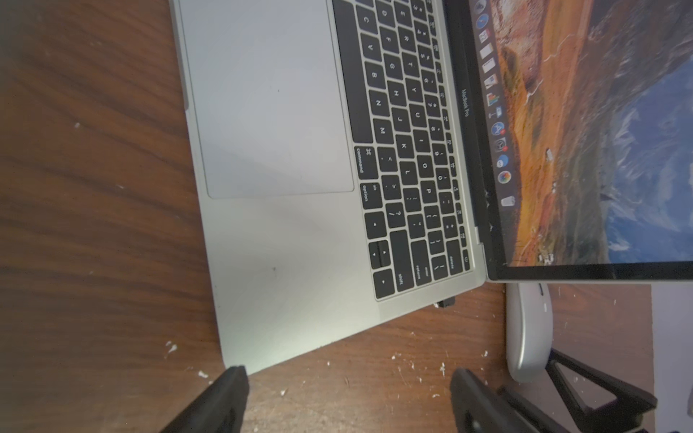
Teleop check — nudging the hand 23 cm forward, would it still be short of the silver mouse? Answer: No.
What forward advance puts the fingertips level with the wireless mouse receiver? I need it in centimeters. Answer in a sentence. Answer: Along where the gripper points, the separation between its tips and the wireless mouse receiver is 10.6 cm.
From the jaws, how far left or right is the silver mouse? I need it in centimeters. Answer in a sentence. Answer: I need to move sideways to line up with the silver mouse, and the move is 17.9 cm to the right.
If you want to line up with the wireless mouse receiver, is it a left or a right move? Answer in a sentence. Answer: To bring the tool in line with the wireless mouse receiver, nudge it right.
